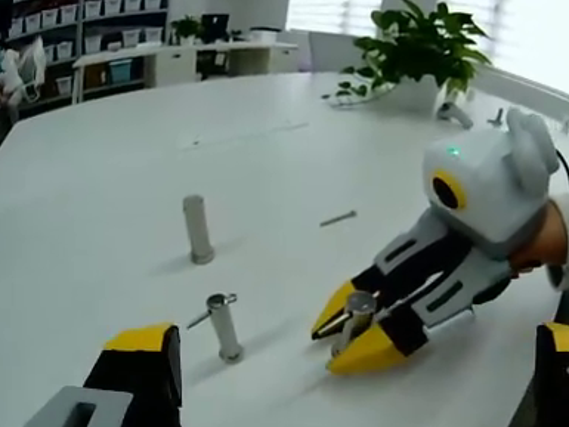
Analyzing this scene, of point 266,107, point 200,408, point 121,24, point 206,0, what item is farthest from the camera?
point 206,0

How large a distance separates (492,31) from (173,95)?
2.353 meters

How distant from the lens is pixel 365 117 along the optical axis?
74.9cm

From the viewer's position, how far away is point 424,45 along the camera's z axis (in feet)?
2.365

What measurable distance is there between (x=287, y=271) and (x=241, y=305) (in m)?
0.059

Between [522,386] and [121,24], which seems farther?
[121,24]

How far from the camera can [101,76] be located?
3.954 meters

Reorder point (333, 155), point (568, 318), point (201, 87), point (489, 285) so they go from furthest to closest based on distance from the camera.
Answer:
point (201, 87) → point (333, 155) → point (568, 318) → point (489, 285)

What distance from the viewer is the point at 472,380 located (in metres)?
0.186

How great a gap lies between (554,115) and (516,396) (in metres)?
2.345

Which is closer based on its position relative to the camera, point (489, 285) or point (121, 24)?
point (489, 285)

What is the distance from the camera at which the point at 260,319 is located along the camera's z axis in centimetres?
24.8

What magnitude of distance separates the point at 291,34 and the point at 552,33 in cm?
325.6

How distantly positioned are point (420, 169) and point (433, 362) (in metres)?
0.380

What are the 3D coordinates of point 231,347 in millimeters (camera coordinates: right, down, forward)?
(-41, 94, 205)

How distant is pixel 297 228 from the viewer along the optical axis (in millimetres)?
354

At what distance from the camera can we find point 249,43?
3033 mm

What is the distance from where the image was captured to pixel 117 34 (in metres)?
3.860

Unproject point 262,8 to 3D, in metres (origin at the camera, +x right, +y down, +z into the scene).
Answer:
(-0.524, -3.281, 4.316)

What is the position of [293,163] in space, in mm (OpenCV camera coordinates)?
(13, -79, 495)

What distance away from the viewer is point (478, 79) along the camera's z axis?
1.965m

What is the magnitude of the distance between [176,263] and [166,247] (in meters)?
0.028

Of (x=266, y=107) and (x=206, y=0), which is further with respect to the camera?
(x=206, y=0)
